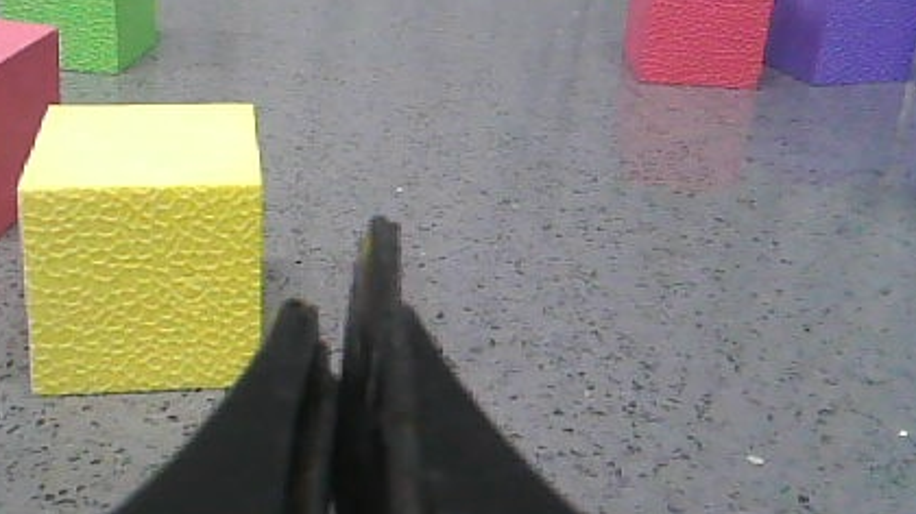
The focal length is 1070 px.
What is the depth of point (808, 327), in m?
0.33
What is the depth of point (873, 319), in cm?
33.7
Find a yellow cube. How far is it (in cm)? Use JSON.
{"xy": [140, 194], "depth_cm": 26.6}
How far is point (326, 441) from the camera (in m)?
0.11
